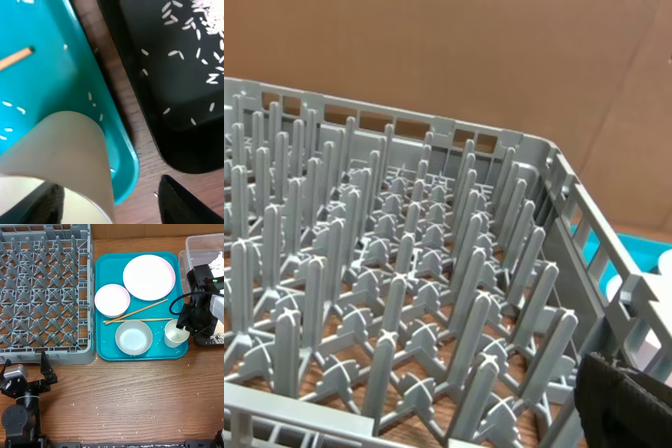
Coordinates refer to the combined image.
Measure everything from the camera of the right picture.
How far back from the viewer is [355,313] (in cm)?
28.8

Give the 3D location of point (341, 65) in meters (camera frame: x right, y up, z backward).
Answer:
(-0.152, 0.227, -0.561)

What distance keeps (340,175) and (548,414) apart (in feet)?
1.201

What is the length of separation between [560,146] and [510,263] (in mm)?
237

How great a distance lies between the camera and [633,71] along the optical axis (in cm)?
54.5

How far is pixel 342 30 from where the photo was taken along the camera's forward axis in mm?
538

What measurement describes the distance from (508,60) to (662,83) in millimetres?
192

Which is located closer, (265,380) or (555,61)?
(265,380)

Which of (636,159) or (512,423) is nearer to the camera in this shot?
(512,423)

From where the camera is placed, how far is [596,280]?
36.0 cm

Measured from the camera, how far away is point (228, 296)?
28.9 cm

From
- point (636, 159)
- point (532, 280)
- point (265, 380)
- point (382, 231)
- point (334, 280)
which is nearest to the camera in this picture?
point (265, 380)

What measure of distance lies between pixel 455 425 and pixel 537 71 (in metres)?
0.464

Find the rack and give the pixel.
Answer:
(355,249)

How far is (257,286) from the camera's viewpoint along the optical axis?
32.2 centimetres

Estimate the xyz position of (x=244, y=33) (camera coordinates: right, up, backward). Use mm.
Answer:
(-297, 281, -552)

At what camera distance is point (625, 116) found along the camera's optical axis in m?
0.573

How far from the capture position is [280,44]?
21.82 inches
